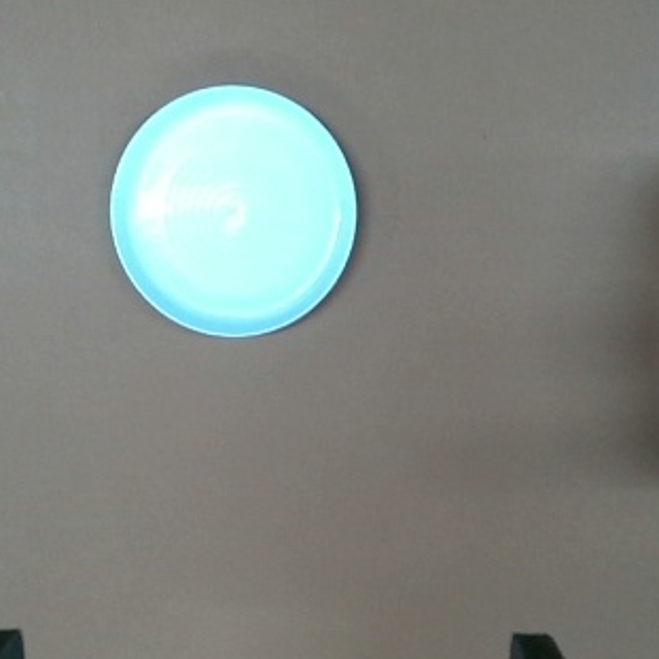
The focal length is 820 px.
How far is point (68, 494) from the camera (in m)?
0.67
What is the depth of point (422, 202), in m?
0.62
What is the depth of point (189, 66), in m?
0.62
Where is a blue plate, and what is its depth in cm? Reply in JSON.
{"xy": [234, 210], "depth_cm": 62.4}
